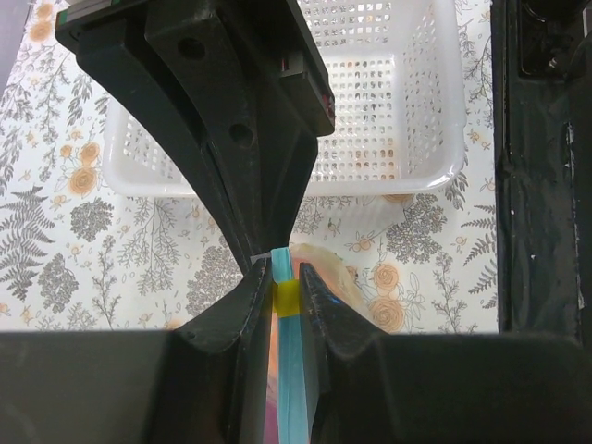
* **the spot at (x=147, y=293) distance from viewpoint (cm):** 43.4
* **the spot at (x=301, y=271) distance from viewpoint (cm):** 13.0
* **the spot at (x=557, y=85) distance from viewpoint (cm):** 42.4
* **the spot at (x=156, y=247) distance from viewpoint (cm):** 44.8
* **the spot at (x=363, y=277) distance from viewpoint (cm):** 40.0
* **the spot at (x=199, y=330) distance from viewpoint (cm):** 7.7
